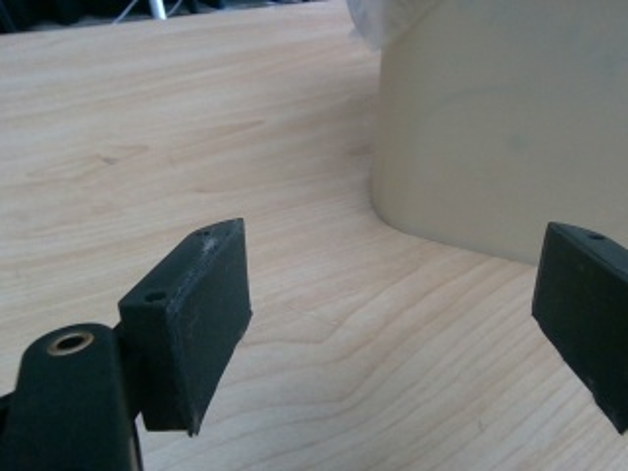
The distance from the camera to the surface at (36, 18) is 173.7cm.
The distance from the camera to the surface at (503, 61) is 13.7cm.
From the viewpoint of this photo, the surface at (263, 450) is 14.4cm away.
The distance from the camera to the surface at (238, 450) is 14.4cm.
